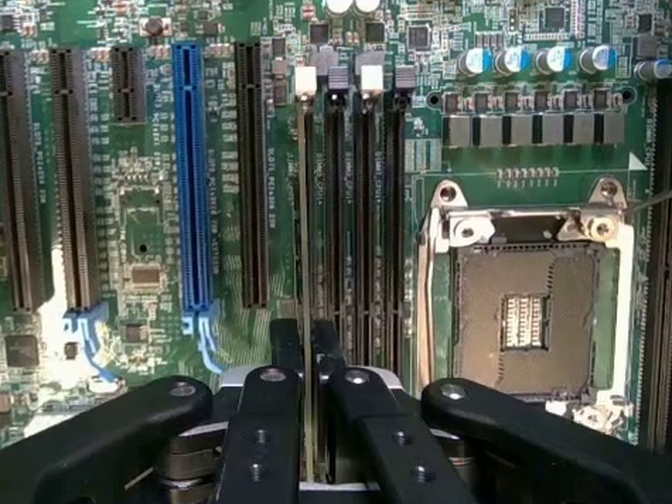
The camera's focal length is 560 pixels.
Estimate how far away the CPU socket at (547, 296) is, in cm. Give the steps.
True size ~ 7.8 cm
Opposite edges: (416, 292), (631, 300)
Size in pixels = sqrt((631 - 416)**2 + (300 - 292)**2) = 215 px
Depth = focal length * true size / size in pixels = 560 * 7.8 / 215 = 20.3 cm
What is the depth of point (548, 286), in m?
0.197
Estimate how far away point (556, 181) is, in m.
0.194
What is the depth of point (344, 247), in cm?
19.5
